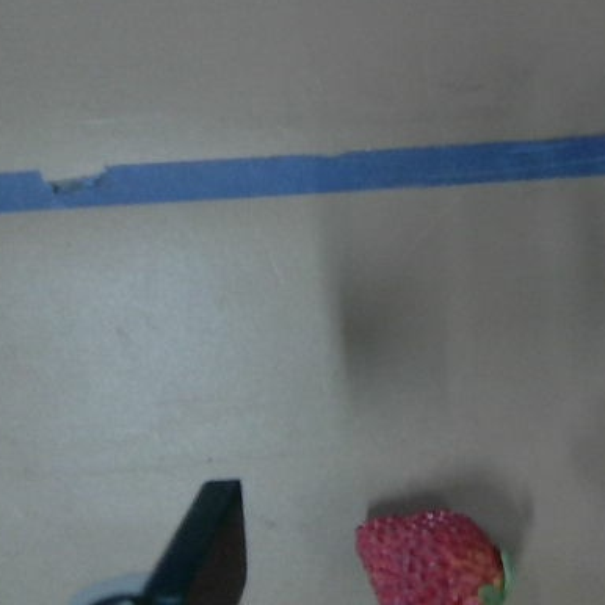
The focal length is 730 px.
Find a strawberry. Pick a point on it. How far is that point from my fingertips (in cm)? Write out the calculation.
Where the fingertips would meet: at (460, 493), depth ≈ 16.0 cm
Strawberry: at (431, 557), depth ≈ 17.2 cm
Ahead = object depth − fingertip depth = 17.2 − 16.0 = 1.2 cm
Right of the fingertips ≈ -0.6 cm
Down from the fingertips ≈ 1.9 cm
Distance = √(ahead² + right² + down²) = √(1.2² + (-0.6)² + 1.9²) = 2.3 cm
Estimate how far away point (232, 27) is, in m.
0.175
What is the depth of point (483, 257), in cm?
18.4
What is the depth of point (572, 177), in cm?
18.1
